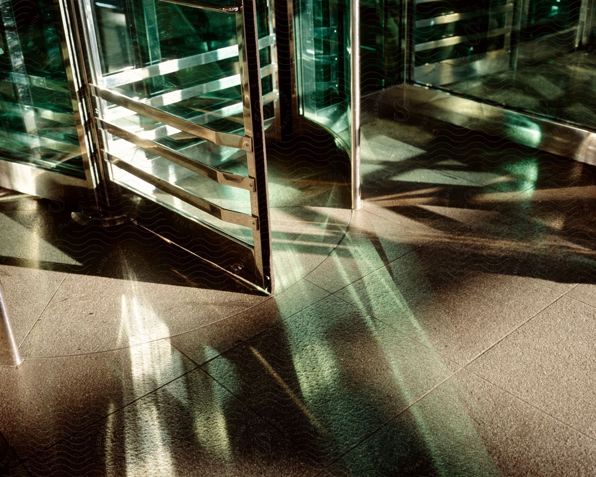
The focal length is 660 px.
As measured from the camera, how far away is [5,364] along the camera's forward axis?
2.71 meters

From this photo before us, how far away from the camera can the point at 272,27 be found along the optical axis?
13.9ft

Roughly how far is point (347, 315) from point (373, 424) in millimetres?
697

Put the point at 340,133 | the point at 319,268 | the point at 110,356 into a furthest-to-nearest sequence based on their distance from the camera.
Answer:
the point at 340,133 → the point at 319,268 → the point at 110,356

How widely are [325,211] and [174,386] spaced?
5.36 ft

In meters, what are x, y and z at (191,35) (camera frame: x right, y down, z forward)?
(-0.56, -1.07, 3.49)

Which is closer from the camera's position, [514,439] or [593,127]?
[514,439]

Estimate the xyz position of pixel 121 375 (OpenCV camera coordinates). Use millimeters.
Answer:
(-704, 544, 2625)

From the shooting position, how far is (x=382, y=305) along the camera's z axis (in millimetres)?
2977

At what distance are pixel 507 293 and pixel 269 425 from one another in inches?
52.3

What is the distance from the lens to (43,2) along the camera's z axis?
3.44 metres

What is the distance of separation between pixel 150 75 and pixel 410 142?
2037mm

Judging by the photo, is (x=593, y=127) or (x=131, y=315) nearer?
(x=131, y=315)

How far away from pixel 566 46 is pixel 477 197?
1178 mm

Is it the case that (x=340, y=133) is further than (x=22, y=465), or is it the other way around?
(x=340, y=133)

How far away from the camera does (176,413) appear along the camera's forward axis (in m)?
2.40

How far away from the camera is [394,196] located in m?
3.98

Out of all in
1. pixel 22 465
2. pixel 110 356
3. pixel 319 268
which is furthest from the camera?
pixel 319 268

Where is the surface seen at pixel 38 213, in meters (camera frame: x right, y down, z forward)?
(-1.57, -0.15, 3.98)

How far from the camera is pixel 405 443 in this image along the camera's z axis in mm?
2223

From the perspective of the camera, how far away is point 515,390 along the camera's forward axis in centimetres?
244

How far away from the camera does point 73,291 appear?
322 cm

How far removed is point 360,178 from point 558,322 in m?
1.65
